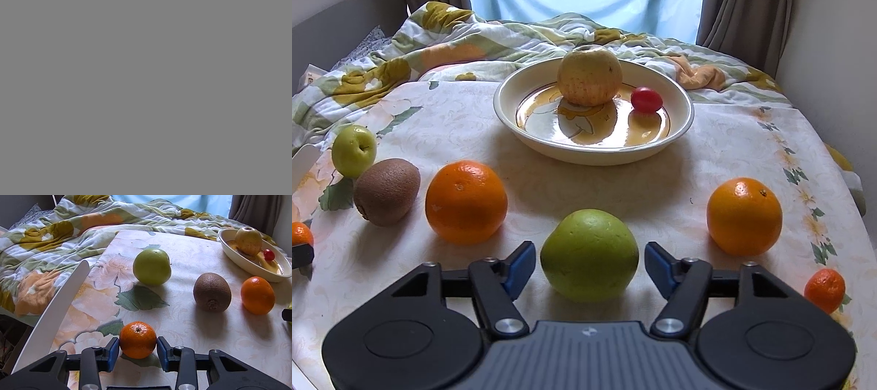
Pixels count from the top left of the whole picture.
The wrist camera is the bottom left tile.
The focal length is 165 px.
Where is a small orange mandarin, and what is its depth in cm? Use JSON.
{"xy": [137, 340], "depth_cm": 13.6}
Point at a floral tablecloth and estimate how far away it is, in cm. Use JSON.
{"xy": [182, 326], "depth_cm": 18.9}
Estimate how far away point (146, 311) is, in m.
0.206
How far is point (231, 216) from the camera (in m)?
1.191
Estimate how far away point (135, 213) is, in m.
0.831
